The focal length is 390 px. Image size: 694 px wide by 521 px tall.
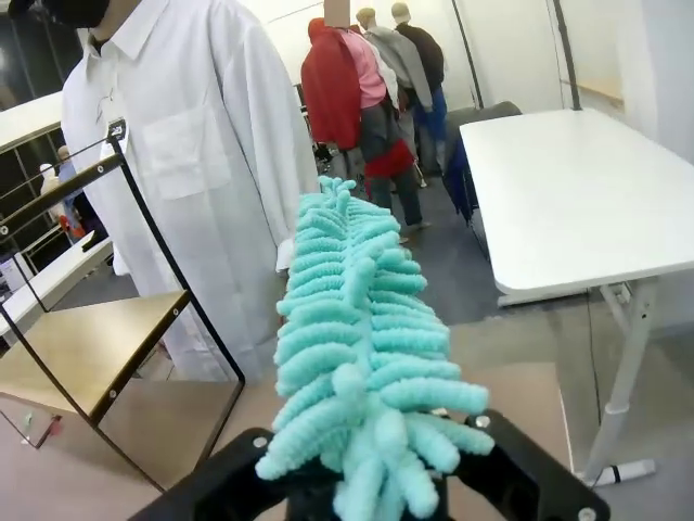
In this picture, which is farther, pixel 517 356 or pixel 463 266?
pixel 463 266

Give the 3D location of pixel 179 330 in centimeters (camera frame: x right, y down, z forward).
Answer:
(-32.7, 11.6, 70.7)

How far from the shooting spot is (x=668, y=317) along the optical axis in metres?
1.146

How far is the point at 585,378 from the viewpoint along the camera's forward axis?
1.203 metres

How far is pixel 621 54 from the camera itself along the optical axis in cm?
100.7

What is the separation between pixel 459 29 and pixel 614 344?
10.130 feet

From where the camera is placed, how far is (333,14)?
75.45 inches

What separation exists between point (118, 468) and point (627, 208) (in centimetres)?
93.6

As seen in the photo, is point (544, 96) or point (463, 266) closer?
point (463, 266)

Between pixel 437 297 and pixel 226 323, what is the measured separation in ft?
4.622

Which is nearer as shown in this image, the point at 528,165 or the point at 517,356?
the point at 528,165

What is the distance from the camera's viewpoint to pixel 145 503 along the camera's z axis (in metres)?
0.366

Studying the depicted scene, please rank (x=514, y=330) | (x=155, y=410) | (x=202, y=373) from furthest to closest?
(x=514, y=330)
(x=202, y=373)
(x=155, y=410)

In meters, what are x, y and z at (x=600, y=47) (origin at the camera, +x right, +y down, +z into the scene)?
(1.963, -1.733, 2.211)

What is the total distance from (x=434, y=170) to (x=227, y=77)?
3028mm

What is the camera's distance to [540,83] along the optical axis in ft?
9.511

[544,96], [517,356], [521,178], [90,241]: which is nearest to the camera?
[521,178]

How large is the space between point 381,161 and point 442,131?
41.44 inches

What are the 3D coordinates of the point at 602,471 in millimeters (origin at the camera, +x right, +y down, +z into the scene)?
(724, 569, 833)

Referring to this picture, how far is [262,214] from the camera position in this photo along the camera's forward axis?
63.7 centimetres

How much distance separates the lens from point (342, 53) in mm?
1952

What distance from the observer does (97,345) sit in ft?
1.286

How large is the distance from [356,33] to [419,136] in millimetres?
1244
